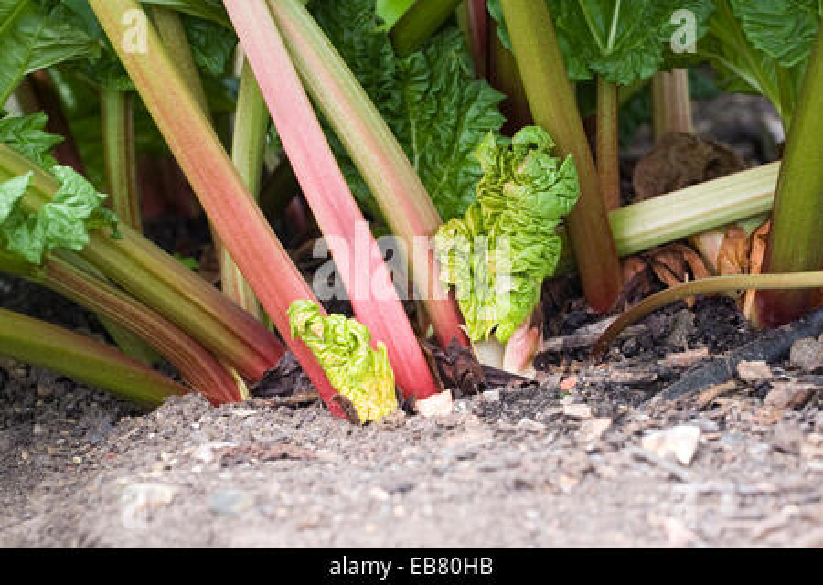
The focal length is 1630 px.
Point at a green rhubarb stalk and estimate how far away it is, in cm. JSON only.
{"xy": [247, 172], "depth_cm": 104.5}
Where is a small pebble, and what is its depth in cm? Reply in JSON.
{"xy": [675, 443], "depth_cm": 83.2}
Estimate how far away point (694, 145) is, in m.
1.142
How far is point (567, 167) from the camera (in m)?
0.947
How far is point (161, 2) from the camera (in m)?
1.005
